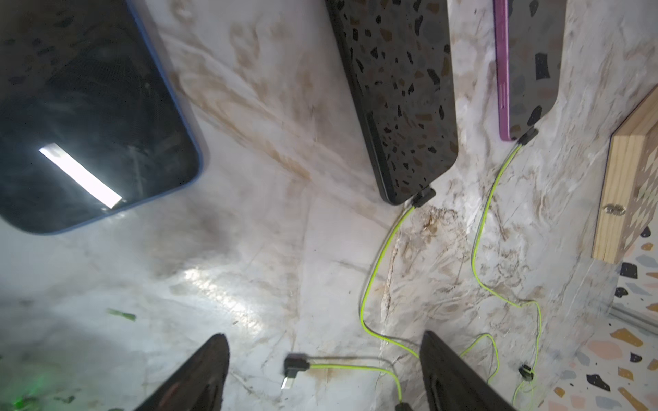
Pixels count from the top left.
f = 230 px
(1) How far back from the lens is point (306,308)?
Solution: Close to 16.5cm.
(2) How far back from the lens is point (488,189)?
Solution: Close to 22.0cm.
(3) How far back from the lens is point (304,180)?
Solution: Close to 13.6cm.
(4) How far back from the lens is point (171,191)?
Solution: Close to 10.4cm.
